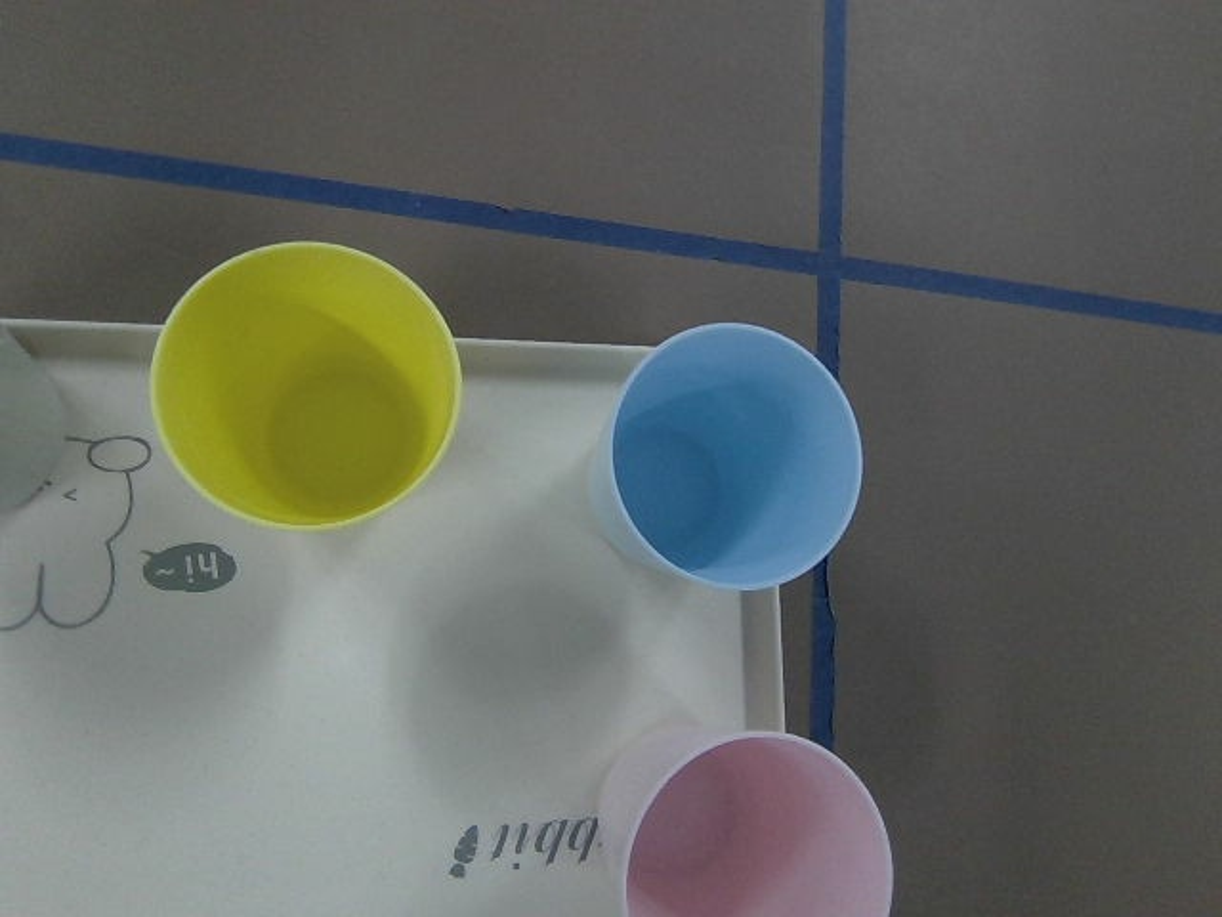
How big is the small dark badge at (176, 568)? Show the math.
Real size ≈ 2.9 cm
Edge pixels: (144, 568), (237, 568)
Size in the image = 237 - 144 = 93 px
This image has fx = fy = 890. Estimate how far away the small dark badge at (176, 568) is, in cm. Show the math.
Depth = focal length × real size / size in the image = 890 × 2.9 / 93 = 27.8 cm
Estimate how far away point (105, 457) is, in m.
0.293
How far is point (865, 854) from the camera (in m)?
0.250
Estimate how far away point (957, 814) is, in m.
0.339
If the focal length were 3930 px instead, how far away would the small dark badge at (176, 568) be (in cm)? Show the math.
Depth = focal length × real size / size in the image = 3930 × 2.9 / 93 = 122.5 cm
